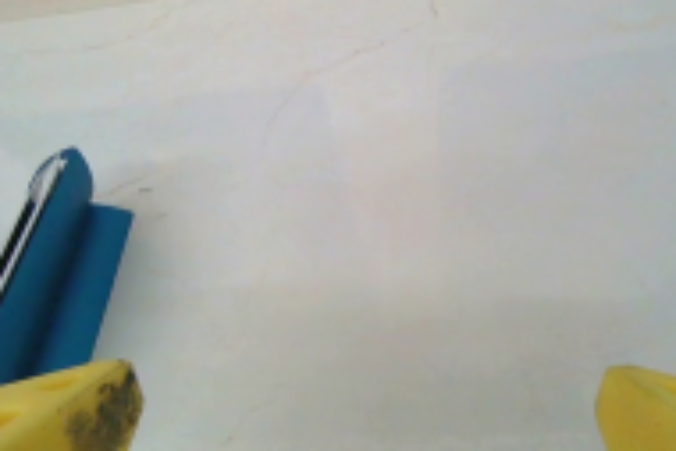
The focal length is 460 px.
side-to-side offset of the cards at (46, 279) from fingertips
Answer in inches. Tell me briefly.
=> Close to 5.0 inches left.
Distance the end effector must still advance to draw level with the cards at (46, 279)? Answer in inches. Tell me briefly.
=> 3.2 inches along the approach axis.
